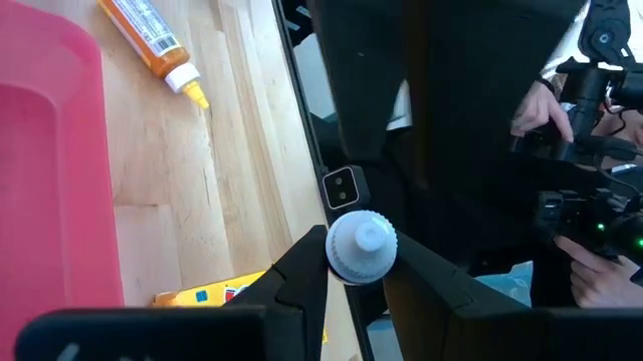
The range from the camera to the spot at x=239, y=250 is 29.6 centimetres.
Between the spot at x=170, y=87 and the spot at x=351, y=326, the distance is 31.3 centimetres.
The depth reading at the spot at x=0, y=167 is 19.3 centimetres.
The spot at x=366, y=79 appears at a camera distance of 11.2 centimetres.
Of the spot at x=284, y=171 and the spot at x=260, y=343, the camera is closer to the spot at x=260, y=343.
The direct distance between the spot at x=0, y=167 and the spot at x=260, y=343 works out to 24.6 centimetres.
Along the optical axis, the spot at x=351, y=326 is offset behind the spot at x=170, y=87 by 7.3 centimetres.
